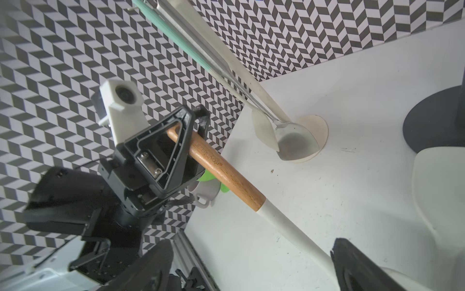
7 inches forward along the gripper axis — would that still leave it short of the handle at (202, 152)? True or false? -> false
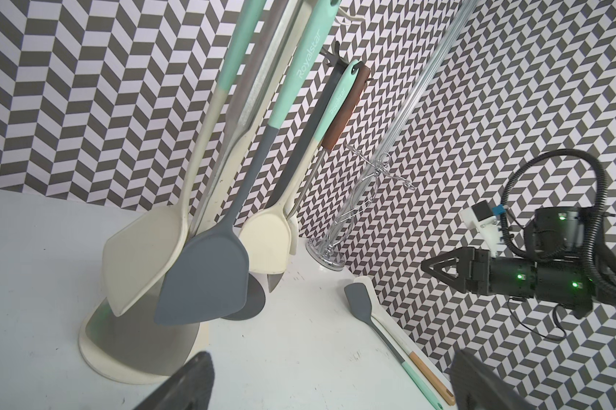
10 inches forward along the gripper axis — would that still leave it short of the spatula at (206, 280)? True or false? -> false
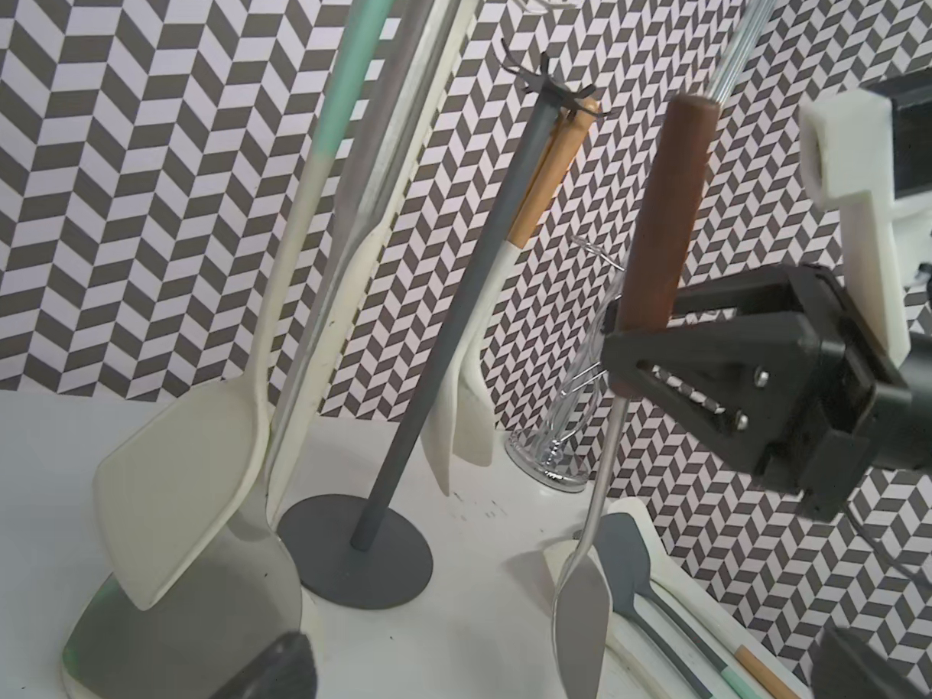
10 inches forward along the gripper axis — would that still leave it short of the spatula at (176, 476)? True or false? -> false
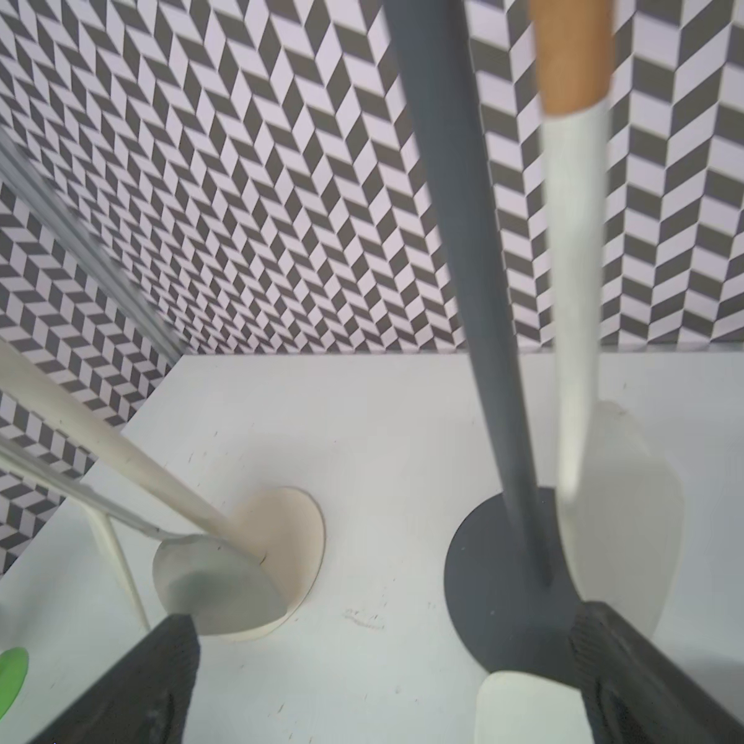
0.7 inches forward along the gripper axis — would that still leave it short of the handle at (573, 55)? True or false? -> true
